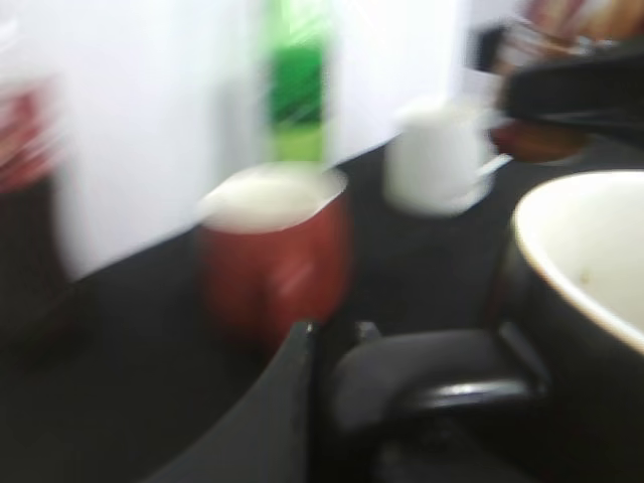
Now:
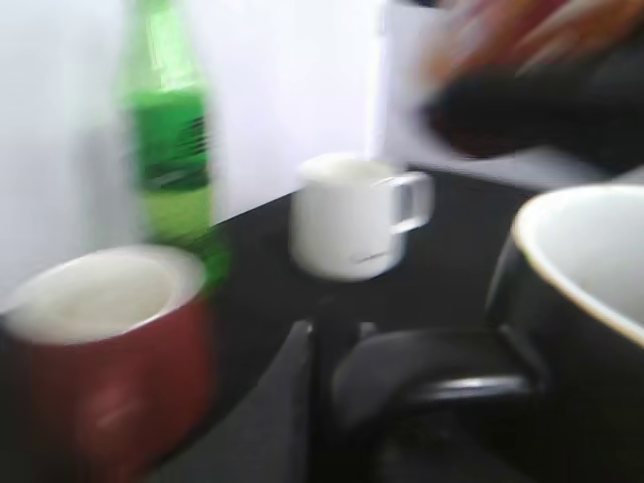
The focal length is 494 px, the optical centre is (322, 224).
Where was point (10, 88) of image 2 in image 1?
[162, 44]
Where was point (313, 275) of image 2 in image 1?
[405, 212]
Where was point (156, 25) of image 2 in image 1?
out of view
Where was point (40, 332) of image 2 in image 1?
[229, 221]
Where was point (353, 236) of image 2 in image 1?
[444, 175]
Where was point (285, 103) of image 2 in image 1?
[368, 64]
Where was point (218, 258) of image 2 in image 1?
hidden
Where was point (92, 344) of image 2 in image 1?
[270, 229]
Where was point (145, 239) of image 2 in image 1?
hidden
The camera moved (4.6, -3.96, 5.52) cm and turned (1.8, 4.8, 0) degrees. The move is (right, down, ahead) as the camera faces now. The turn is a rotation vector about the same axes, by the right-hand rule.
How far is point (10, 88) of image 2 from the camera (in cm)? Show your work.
Match in image 1: (162, 44)
Lens distortion: small
With the camera's turn undone = (162, 44) rotated by (-1.8, -4.8, 0) degrees = (117, 56)
Disparity in x = 117 - 10 = 107 px
Pixels from centre = 117 - 322 = -205 px
Depth = (focal length · move right - pixels from centre · move ahead) / disparity = (494 · 4.6 - (-205) · 5.52) / 107 = (2272.4 - (-1131.6)) / 107 = 3404 / 107 = 31.8 cm
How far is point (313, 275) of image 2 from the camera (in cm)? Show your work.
Match in image 1: (405, 212)
Lens distortion: small
With the camera's turn undone = (405, 212) rotated by (-1.8, -4.8, 0) degrees = (363, 228)
Disparity in x = 363 - 313 = 50 px
Pixels from centre = 363 - 322 = 41 px
Depth = (focal length · move right - pixels from centre · move ahead) / disparity = (494 · 4.6 - 41 · 5.52) / 50 = (2272.4 - 226.32) / 50 = 2046.08 / 50 = 40.9 cm
